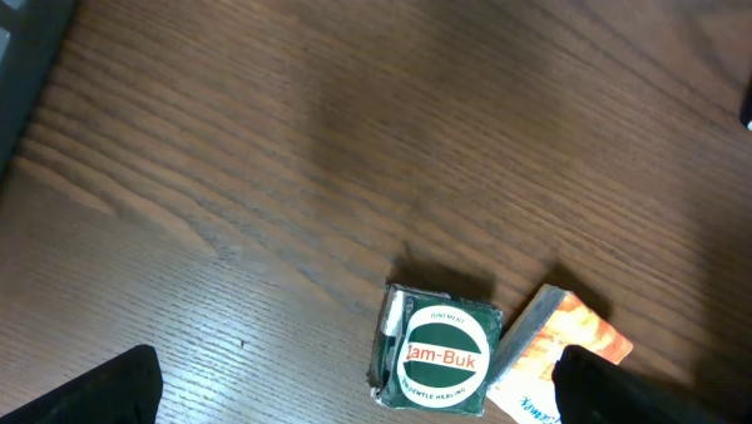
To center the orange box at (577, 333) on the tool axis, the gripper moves 123 mm to the right and 77 mm down.
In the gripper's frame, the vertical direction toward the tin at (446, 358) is down.
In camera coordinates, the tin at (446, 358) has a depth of 215 mm.
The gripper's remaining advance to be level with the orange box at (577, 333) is 103 mm.
